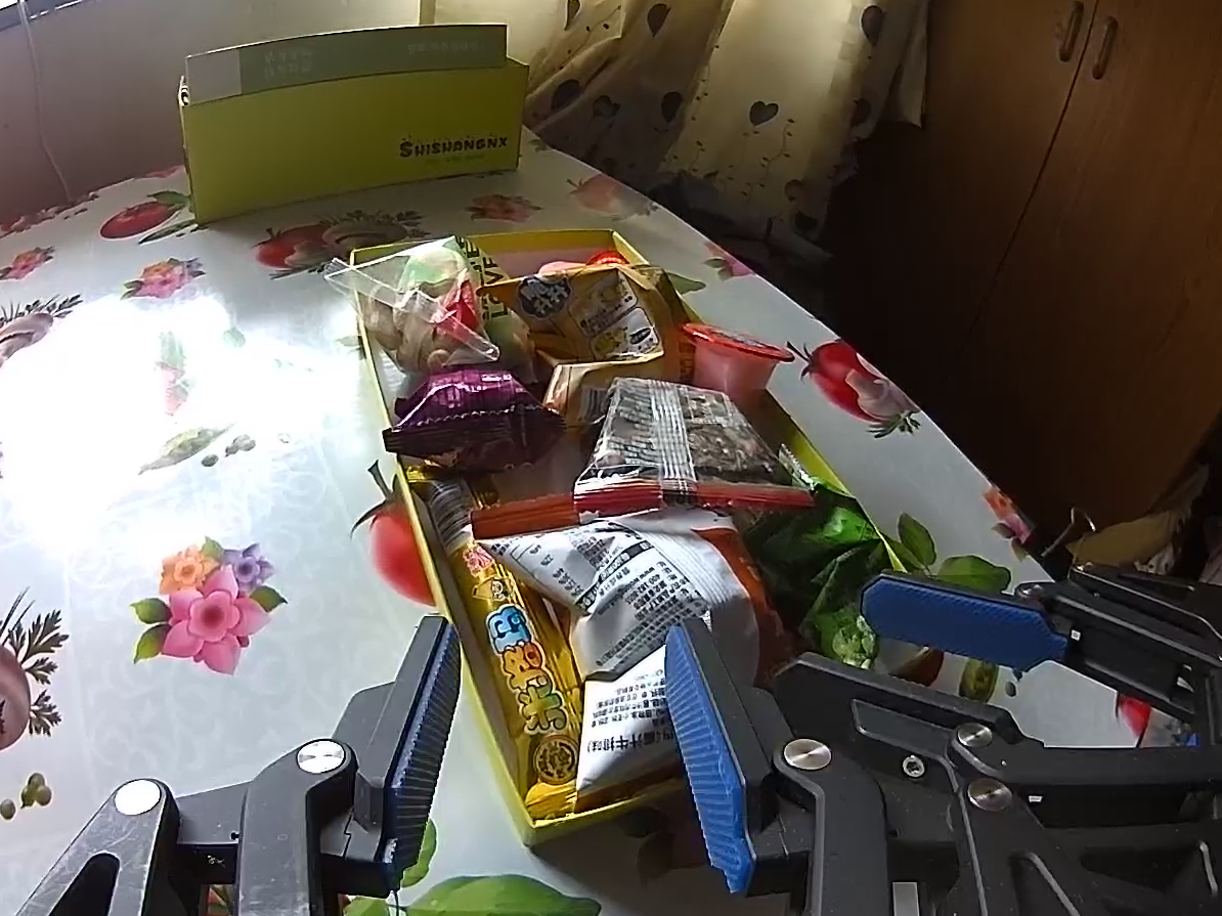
If the image is rotated 180 degrees, which side of the green packet at pixel [819, 554] does the dark packet at pixel [472, 420] end up on: right or left?
right
Suppose something hits the green packet at pixel [819, 554] on the side next to the dark packet at pixel [472, 420]. Does the green packet at pixel [819, 554] move left or right in the image?
right
